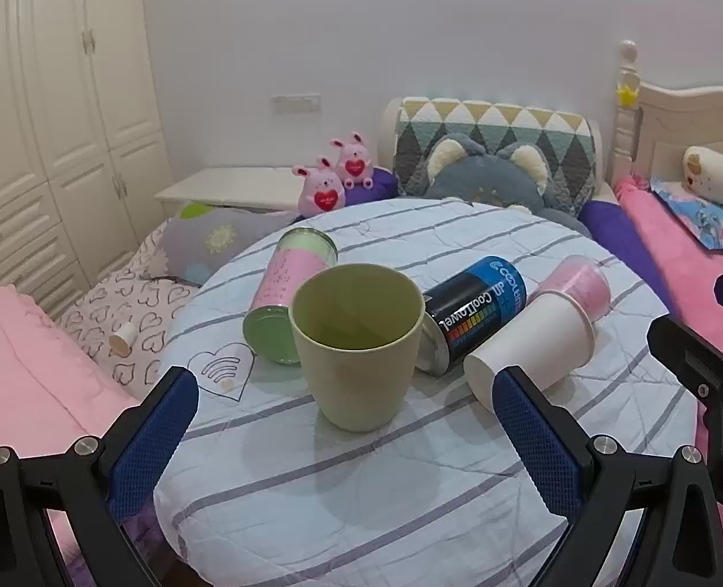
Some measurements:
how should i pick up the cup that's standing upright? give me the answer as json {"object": "upright cup", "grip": "close the jaws gently on opposite sides of the body", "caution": "don't squeeze hard, and keep it level while lifting"}
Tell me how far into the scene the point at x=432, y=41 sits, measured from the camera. 39.6in
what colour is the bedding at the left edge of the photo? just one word pink
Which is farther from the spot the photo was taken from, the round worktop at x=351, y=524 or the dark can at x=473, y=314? The dark can
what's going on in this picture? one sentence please a gripper is reaching over a round table with some cups and cans on it, in a bedroom with beds and soft toys in the background.
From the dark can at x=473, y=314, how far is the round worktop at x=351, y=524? 6.7in
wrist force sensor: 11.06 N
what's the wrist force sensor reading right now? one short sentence the wrist force sensor reads 11.06 N.
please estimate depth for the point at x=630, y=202 34.1in
